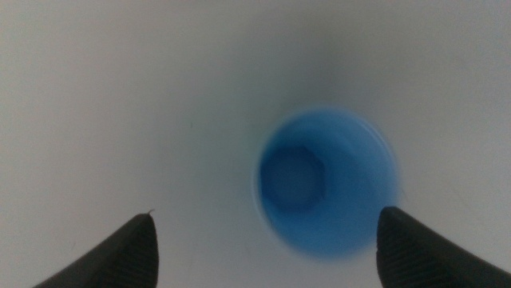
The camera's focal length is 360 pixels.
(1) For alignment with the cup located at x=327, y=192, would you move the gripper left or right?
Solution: Right.
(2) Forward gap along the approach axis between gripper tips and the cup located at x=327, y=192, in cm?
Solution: 11.5cm.
